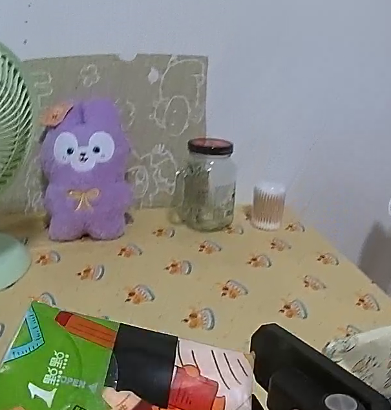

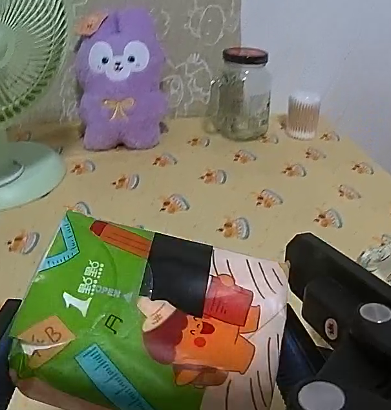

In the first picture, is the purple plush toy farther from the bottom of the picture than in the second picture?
No.
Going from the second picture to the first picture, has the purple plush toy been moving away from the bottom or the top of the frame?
The top.
